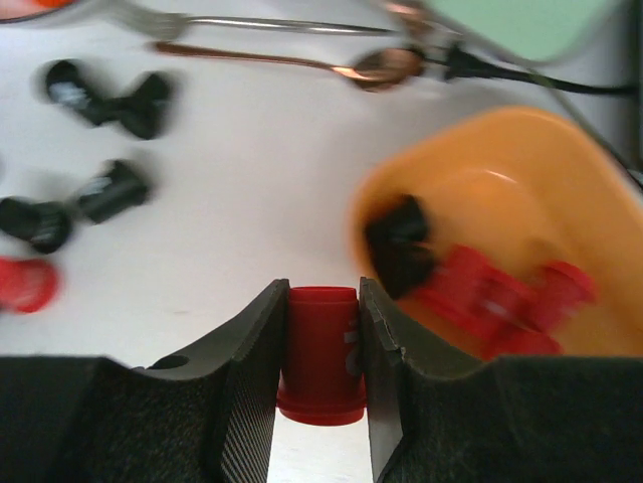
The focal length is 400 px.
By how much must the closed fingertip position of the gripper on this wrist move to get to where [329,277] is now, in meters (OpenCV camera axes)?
(0.009, 0.005, 0.127)

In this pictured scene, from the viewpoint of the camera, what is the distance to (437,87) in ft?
1.029

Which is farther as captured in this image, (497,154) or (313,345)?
(497,154)

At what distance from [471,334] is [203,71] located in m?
0.280

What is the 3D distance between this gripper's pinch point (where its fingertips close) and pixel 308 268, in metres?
0.128

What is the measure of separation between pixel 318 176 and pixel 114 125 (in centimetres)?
16.0

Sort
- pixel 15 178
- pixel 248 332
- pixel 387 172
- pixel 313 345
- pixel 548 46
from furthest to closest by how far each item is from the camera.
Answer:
pixel 15 178
pixel 548 46
pixel 387 172
pixel 313 345
pixel 248 332

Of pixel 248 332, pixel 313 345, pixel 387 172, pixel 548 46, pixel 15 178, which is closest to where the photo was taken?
pixel 248 332

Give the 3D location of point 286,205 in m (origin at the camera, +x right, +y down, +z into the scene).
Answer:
(-0.027, -0.028, 0.287)

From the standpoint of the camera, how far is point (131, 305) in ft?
0.875

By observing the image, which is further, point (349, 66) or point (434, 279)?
point (349, 66)

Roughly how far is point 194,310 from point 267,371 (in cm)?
17.5

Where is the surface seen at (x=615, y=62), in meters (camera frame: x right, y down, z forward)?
(0.241, -0.150, 0.324)

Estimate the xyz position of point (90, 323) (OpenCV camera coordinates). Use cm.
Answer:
(-15.7, 5.3, 26.3)

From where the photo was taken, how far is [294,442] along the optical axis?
25.1 centimetres

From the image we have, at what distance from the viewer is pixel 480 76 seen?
0.311 metres

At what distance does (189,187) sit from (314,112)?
11.1cm

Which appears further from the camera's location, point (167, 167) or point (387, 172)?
point (167, 167)

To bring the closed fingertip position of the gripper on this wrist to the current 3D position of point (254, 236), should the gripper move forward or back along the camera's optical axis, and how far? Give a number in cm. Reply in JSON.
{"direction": "forward", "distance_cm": 13.2}

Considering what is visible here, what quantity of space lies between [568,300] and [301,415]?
203mm

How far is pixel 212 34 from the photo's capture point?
0.317m

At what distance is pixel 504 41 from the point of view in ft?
0.865

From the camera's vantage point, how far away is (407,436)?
68 millimetres

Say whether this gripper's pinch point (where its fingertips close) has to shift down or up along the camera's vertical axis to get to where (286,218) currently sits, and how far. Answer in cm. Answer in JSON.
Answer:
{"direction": "up", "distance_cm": 3.6}

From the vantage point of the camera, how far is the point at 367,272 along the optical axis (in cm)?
21.7

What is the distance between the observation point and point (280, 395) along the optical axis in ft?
0.423

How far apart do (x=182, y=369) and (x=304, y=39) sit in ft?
1.025
